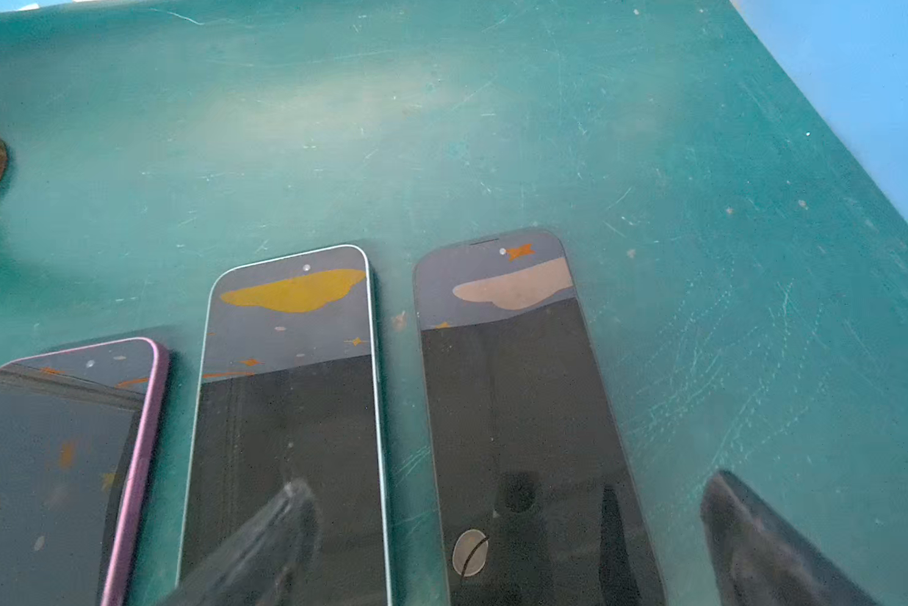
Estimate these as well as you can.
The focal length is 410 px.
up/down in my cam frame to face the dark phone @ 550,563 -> down
